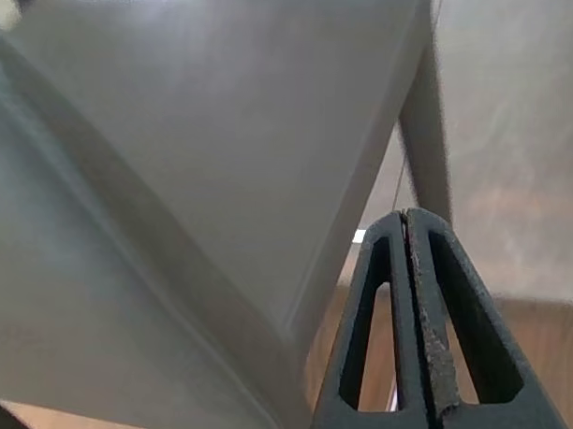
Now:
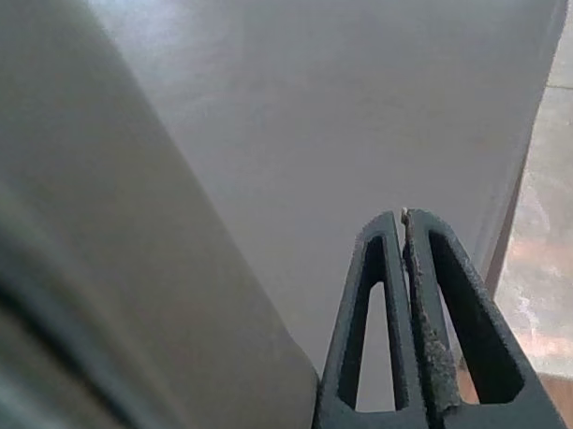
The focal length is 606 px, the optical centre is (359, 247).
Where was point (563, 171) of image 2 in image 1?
[544, 136]
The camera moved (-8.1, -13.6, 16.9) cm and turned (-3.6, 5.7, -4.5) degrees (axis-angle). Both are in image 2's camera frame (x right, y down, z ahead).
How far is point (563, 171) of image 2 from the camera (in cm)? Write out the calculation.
In image 1: (544, 136)
Lens distortion: small
With the camera's turn undone = (544, 136) rotated by (3.6, -5.7, 4.5) degrees = (491, 112)
Shift in x = 491 - 563 = -72 px
Pixels from centre = 491 - 359 = 132 px
Depth = (focal length * move right - pixels from centre * move ahead) / shift = (606 * (-8.1) - 132 * 16.9) / (-72) = (-4908.6 - 2230.8) / (-72) = -7139.4 / (-72) = 99.2 cm
